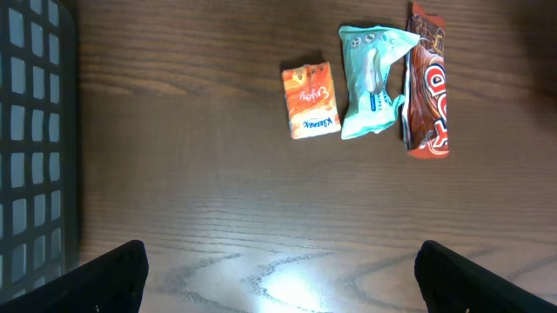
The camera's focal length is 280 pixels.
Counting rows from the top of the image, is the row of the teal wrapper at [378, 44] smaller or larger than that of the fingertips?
Smaller.

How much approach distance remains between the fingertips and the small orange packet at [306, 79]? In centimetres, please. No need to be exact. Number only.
23

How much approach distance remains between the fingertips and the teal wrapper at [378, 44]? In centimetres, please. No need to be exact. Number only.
23

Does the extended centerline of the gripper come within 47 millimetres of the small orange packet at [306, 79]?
Yes.

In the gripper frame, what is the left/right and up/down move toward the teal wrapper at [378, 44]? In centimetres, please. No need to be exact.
10 right, 5 up

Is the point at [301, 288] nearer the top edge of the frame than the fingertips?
No.

